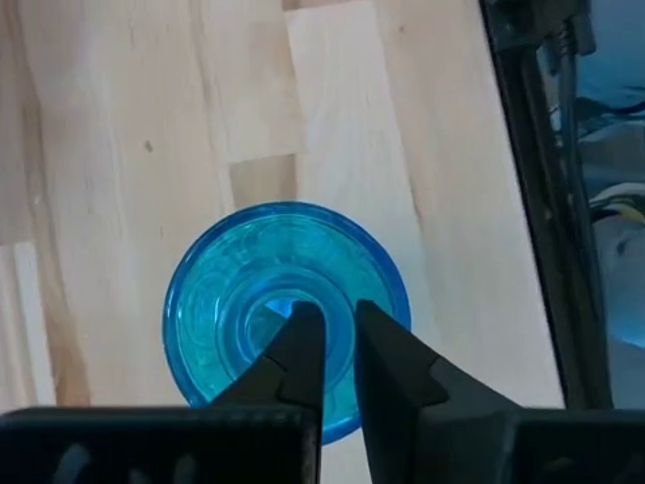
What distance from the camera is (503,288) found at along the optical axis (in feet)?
0.676

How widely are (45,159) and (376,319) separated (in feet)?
0.598

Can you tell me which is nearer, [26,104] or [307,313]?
[307,313]

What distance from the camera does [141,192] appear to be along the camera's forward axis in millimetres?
197

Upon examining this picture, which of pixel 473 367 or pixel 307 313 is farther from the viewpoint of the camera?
pixel 473 367

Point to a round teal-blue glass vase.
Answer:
(274, 288)

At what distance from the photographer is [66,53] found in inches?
7.85

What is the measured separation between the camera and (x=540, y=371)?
8.06 inches

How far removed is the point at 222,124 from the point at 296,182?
0.144 ft

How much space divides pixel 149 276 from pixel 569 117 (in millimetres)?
199

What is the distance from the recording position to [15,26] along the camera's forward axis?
198mm

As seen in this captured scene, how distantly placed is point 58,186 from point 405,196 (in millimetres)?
161

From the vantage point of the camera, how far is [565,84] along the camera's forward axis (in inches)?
7.49

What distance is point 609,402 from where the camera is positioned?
0.676ft

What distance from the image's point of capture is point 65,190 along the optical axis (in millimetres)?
195

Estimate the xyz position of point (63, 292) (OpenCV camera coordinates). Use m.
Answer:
(-0.118, 0.023, 0.192)

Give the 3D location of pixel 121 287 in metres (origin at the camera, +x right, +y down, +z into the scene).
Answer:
(-0.092, 0.021, 0.194)

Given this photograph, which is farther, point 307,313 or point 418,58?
point 418,58
